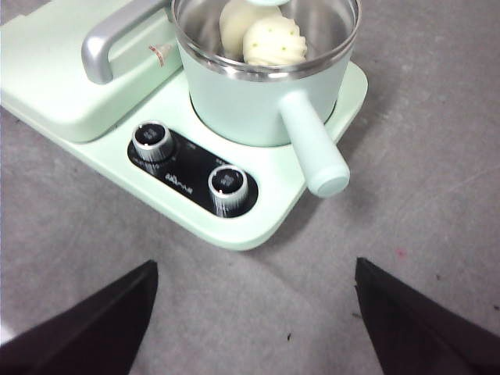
To line up on the smooth bun seen at 231,24, the camera view shows the gripper should go up.
For the fingers to line up with the smooth bun seen at 231,24, the hand should shift 2 cm left.
